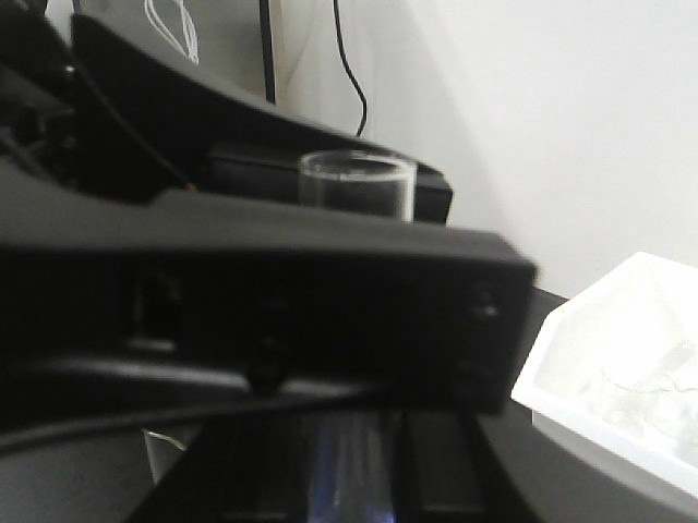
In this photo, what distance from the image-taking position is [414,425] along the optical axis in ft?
0.295

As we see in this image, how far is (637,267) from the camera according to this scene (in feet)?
1.857

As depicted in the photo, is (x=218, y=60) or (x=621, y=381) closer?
(x=621, y=381)

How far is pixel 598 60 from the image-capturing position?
1.988 ft

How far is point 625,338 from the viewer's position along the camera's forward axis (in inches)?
20.65

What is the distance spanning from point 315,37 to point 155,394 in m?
0.958

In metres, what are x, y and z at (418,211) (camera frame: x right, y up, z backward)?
(0.017, 0.008, -0.131)

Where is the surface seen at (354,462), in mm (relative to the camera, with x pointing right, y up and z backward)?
(1, -38, -95)

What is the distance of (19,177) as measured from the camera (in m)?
0.065

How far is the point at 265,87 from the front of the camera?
0.852 metres

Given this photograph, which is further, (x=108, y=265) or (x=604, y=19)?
(x=604, y=19)

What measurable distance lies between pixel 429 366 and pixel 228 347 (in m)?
0.025

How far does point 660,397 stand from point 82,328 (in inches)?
22.53

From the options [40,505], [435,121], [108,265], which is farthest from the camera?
[435,121]

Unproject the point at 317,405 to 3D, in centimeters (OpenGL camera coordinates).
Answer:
(-0.3, -1.9, -6.5)

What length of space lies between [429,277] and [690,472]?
0.410 meters

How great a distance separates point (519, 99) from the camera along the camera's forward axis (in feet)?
2.258

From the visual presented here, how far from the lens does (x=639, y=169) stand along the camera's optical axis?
1.978ft

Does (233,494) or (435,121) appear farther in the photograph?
(435,121)

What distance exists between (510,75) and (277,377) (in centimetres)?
70.1

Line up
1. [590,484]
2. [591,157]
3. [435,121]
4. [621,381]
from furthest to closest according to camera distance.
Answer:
[435,121] > [591,157] > [621,381] > [590,484]

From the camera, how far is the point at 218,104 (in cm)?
11.7

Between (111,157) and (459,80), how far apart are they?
0.692 m
